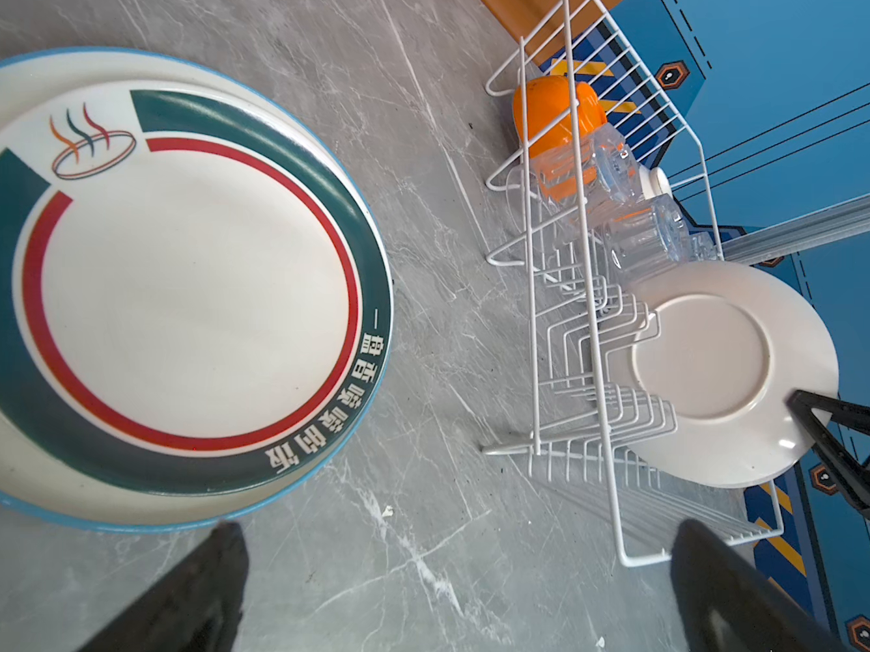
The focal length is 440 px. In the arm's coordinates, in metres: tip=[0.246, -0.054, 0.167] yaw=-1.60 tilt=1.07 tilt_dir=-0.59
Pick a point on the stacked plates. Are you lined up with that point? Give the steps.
Stacked plates: pixel (178, 300)
Going straight down, the gripper lands at: (212, 517)
Gap right in the picture: about -0.034 m
Gap up in the picture: about 0.089 m
Picture right, in the arm's axes = (cos(yaw), sin(yaw)) = (cos(-1.60), sin(-1.60)) = (-0.029, -1.000)
Picture up, in the arm's axes = (-sin(yaw), cos(yaw)) = (1.000, -0.029)
Move = gap right * picture right + gap up * picture up = -0.034 * (-0.029, -1.000) + 0.089 * (1.000, -0.029) = (0.090, 0.031) m
New position = tip + move = (0.246, -0.054) + (0.090, 0.031) = (0.336, -0.023) m
Length of the move = sqrt(0.090^2 + 0.031^2) = 0.095 m
Lined up (within 0.02 m)? 0.095 >= 0.02, so no
